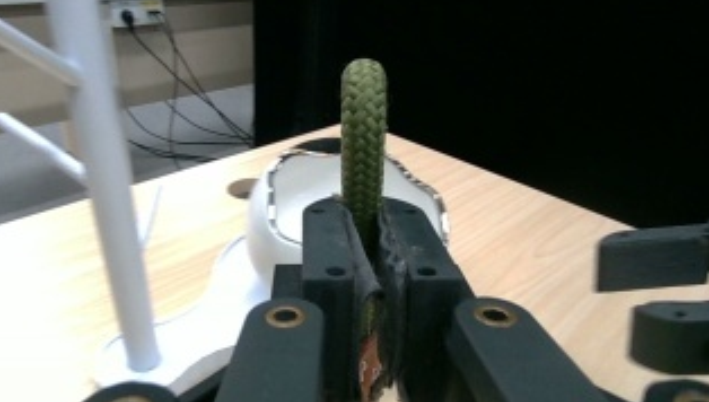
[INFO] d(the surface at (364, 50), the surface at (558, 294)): 110.7 cm
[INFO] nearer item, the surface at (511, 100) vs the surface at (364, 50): The surface at (511, 100)
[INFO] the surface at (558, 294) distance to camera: 40.7 cm
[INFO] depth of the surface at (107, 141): 21.3 cm
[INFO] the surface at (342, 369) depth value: 8.1 cm
